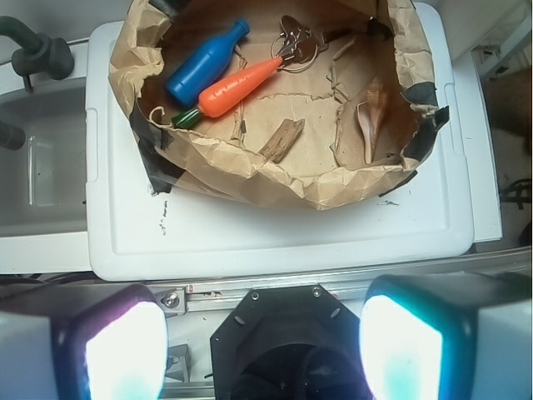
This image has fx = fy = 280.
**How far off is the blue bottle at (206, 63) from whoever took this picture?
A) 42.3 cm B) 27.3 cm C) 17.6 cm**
B) 27.3 cm

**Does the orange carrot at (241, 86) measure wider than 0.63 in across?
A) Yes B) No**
A) Yes

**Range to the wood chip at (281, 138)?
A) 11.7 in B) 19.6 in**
A) 11.7 in

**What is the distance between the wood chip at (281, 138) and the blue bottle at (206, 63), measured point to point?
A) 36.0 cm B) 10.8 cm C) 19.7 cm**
B) 10.8 cm

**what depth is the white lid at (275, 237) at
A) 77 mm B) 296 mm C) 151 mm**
B) 296 mm

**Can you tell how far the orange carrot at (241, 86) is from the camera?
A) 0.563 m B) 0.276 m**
B) 0.276 m

